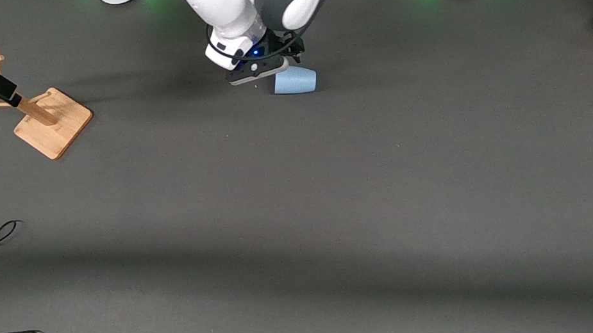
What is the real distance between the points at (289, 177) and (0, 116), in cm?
81.3
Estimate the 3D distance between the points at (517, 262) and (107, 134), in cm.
106.3
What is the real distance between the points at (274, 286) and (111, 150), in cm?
54.4
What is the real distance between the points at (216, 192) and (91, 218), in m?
0.314
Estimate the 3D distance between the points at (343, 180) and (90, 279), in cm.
65.1
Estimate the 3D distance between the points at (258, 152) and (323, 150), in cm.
17.0
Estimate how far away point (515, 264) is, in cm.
96.3
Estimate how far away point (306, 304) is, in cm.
95.6
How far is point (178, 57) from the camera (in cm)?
119.4
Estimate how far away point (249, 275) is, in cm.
98.4
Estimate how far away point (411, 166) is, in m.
1.055
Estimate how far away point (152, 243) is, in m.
1.016
